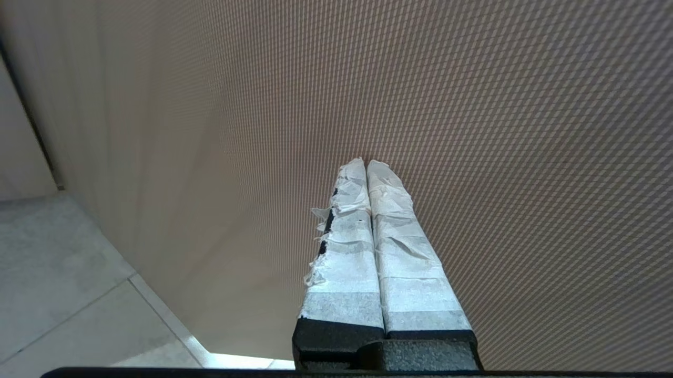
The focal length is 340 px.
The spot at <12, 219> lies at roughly 624 mm from the camera.
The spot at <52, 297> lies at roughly 613 mm from the camera.
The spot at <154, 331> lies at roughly 674 mm from the camera.
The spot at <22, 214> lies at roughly 633 mm from the camera.
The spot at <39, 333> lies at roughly 588 mm from the camera.
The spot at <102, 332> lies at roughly 633 mm from the camera.
